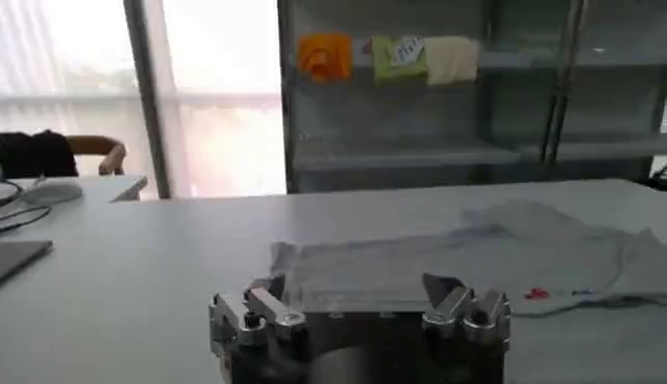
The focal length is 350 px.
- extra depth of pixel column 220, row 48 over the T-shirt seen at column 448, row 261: 1185 mm
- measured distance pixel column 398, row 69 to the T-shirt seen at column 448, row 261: 890 mm
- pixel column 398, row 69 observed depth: 1193 mm
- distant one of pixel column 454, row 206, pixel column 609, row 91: pixel column 609, row 91
